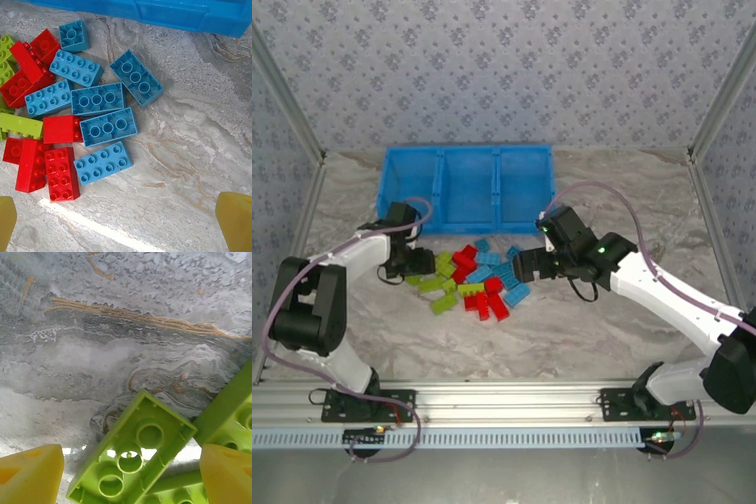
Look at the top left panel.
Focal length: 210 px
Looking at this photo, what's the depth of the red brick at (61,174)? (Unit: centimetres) 24.9 centimetres.
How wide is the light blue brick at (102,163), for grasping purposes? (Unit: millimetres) 31 millimetres.
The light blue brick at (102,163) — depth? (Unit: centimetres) 23.8 centimetres.
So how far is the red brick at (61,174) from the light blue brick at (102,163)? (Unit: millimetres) 54 millimetres.
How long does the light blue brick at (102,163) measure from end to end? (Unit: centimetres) 6.5 centimetres.
